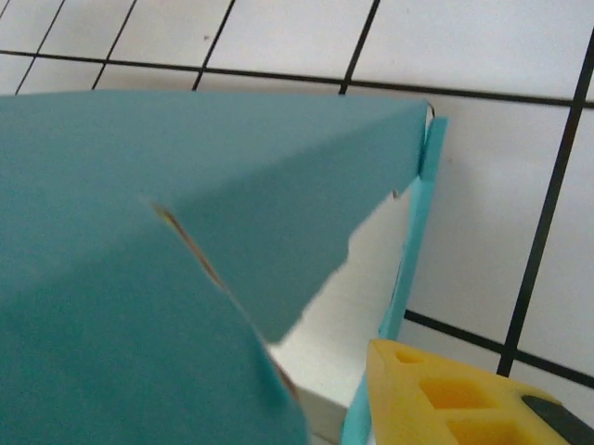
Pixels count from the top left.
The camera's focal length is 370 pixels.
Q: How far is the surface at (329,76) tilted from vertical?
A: roughly 90°
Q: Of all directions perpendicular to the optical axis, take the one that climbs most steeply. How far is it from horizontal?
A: roughly 28°
